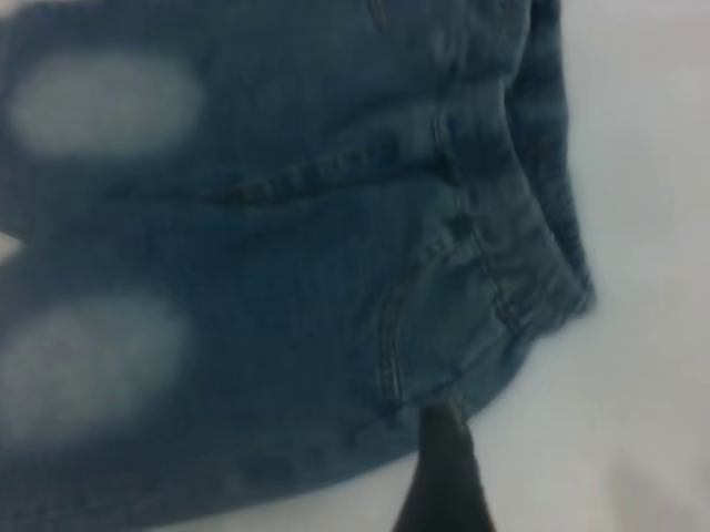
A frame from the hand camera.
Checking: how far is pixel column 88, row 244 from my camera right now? Roughly 48.3 cm from the viewpoint.
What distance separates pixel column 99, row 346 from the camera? That's 45.4 cm.
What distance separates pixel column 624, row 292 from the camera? 37.2 cm from the camera.
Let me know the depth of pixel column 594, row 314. Estimated at 37.5 cm.
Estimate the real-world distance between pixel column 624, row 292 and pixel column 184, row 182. Best guess: 29.2 cm.
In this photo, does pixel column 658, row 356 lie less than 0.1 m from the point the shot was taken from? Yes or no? no
